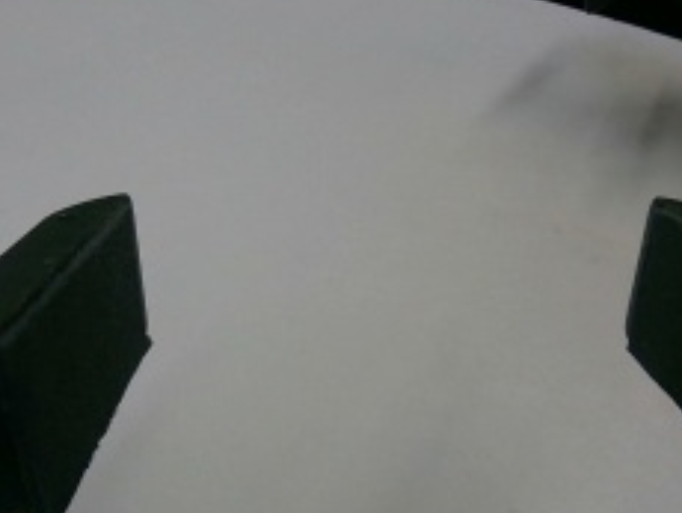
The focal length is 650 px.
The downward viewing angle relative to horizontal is 40 deg.
